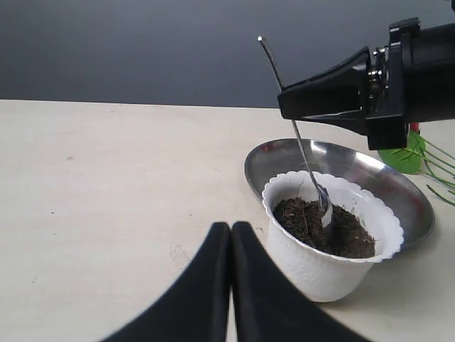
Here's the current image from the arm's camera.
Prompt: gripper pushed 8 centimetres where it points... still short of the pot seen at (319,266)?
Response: yep

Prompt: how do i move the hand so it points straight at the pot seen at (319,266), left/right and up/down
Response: 7.8 centimetres to the right, 12.2 centimetres down

